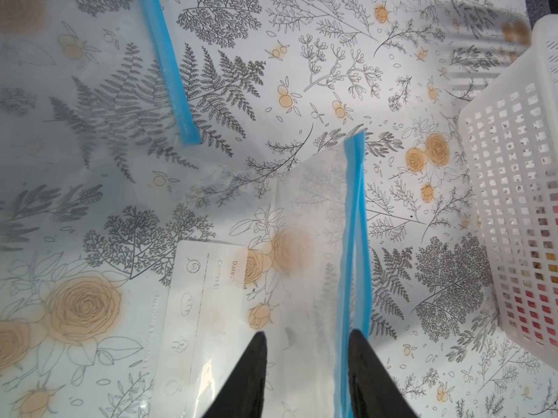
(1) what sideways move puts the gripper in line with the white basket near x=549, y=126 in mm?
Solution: I'd say 206 mm right.
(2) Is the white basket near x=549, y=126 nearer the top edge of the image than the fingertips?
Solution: Yes.
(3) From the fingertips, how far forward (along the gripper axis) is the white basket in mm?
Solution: Around 143 mm forward.
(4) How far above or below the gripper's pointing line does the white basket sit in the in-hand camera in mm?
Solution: Go 56 mm up.
